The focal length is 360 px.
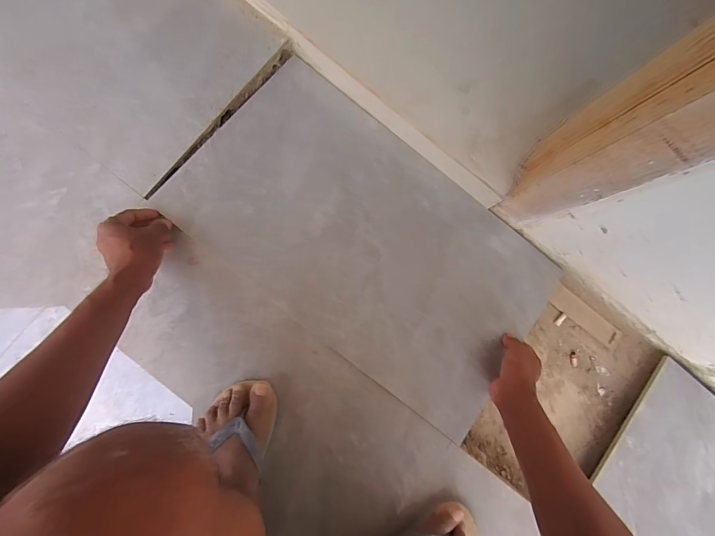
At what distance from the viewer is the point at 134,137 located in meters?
0.551

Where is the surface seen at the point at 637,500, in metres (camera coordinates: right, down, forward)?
(0.451, 0.375, 0.582)

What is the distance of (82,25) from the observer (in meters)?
0.552

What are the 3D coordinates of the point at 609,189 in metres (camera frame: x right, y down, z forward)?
(0.289, -0.090, 0.414)

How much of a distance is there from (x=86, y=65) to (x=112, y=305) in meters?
0.404

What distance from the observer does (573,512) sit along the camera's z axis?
0.382 m

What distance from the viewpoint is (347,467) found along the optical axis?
21.59 inches

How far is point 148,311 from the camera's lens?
0.537m

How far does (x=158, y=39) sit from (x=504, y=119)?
0.553 meters

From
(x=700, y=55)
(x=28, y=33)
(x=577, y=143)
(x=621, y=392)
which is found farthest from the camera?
(x=621, y=392)

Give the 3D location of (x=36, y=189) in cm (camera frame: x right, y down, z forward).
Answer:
(-47.9, -11.7, 53.9)

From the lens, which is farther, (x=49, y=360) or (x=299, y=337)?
(x=299, y=337)

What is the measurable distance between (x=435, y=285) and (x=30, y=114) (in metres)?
0.672

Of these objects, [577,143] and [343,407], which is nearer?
[577,143]

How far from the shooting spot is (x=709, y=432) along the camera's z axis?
2.033 feet

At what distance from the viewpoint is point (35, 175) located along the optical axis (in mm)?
540

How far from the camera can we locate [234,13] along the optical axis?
57.1cm

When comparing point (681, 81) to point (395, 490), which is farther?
point (395, 490)

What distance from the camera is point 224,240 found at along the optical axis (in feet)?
1.809

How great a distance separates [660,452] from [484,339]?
1.130 ft

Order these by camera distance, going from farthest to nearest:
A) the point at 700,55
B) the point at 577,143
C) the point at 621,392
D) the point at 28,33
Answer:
1. the point at 621,392
2. the point at 28,33
3. the point at 577,143
4. the point at 700,55

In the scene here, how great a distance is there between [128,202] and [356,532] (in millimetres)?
603

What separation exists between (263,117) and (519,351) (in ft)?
1.774
